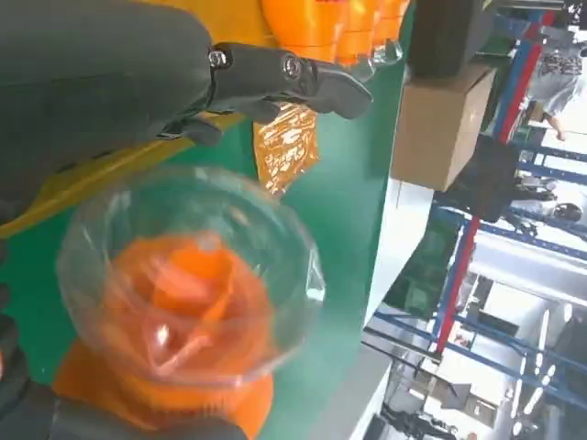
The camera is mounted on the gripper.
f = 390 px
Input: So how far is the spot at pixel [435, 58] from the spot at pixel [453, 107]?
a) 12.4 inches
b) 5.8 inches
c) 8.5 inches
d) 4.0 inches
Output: d
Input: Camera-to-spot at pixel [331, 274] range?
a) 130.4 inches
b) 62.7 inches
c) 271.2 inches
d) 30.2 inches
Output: d
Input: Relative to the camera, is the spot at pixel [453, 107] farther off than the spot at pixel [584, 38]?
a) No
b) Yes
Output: a
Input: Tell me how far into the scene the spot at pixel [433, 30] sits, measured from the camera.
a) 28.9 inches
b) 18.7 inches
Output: a
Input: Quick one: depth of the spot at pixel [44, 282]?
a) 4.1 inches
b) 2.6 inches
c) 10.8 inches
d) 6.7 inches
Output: c
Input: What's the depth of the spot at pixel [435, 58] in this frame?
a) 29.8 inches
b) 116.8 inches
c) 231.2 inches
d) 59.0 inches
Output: a
